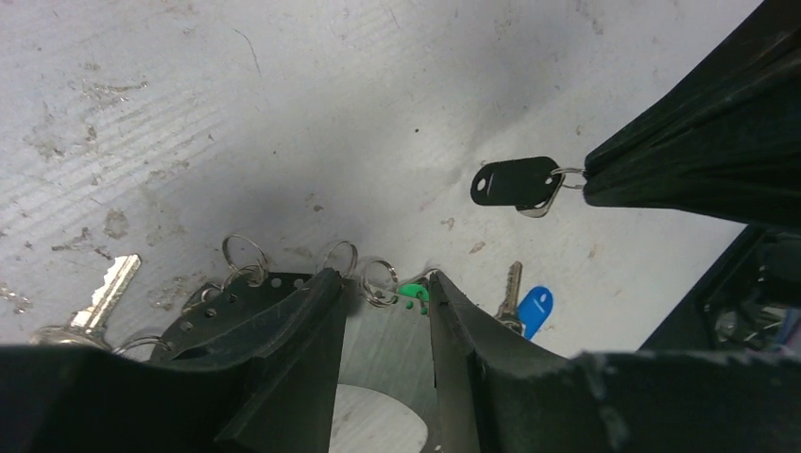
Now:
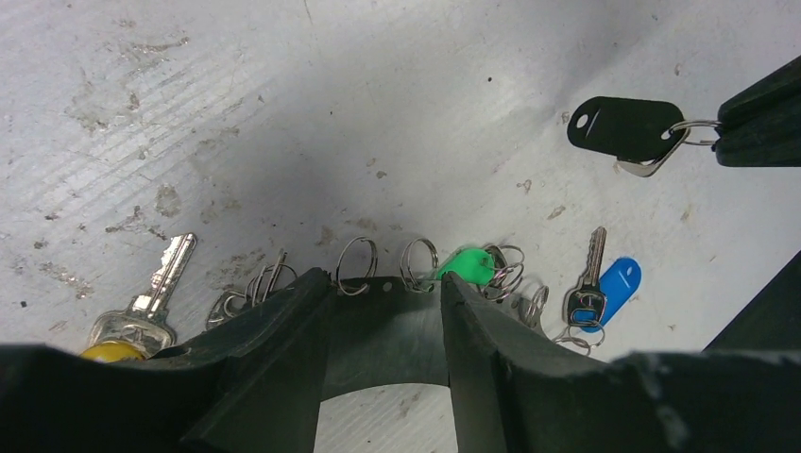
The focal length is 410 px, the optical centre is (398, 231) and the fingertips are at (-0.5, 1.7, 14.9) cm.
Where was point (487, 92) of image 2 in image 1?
[415, 141]
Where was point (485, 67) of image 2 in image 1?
[413, 120]
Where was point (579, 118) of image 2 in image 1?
[479, 182]
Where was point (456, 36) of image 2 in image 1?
[388, 93]
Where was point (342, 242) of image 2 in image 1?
[280, 267]
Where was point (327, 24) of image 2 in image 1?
[274, 77]
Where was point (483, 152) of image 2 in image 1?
[411, 192]
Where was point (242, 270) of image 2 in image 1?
[183, 290]
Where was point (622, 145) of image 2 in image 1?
[518, 194]
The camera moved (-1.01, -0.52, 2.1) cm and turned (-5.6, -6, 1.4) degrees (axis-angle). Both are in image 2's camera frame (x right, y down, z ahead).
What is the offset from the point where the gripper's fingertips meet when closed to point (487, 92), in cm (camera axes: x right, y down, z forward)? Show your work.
Match in image 1: (415, 141)
Lens distortion: small
With the camera's turn undone = (415, 141) rotated by (5.6, 6, -1.4) degrees = (457, 96)
Disparity in x = 457 − 487 = -30 px
Pixels from centre = 457 − 398 = 59 px
Depth = (focal length × move right − pixels from centre × move ahead) / disparity = (410 × (-1.01) − 59 × 2.1) / (-30) = (-414.1 − 123.9) / (-30) = -538 / (-30) = 17.9 cm
Right of the camera = (x − centre x) × depth / focal length = (487 − 398) × 17.9 / 410 = 3.9 cm
Down from the camera = (y − centre y) × depth / focal length = (92 − 231) × 17.9 / 410 = -6.1 cm
Offset = (right, down, depth) − fingertips = (3.9, -6.1, 17.9) − (-0.5, 1.7, 14.9) = (4.4, -7.8, 3.0) cm
Would closing now pinch that exact spot? no
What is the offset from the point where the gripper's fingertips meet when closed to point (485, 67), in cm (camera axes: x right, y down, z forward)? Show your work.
Match in image 1: (413, 120)
Lens distortion: small
With the camera's turn undone = (413, 120) rotated by (5.6, 6, -1.4) degrees = (454, 73)
Disparity in x = 454 − 485 = -31 px
Pixels from centre = 454 − 398 = 56 px
Depth = (focal length × move right − pixels from centre × move ahead) / disparity = (410 × (-1.01) − 56 × 2.1) / (-31) = (-414.1 − 117.6) / (-31) = -531.7 / (-31) = 17.2 cm
Right of the camera = (x − centre x) × depth / focal length = (485 − 398) × 17.2 / 410 = 3.6 cm
Down from the camera = (y − centre y) × depth / focal length = (67 − 231) × 17.2 / 410 = -6.9 cm
Offset = (right, down, depth) − fingertips = (3.6, -6.9, 17.2) − (-0.5, 1.7, 14.9) = (4.1, -8.6, 2.3) cm
Would closing now pinch that exact spot? no
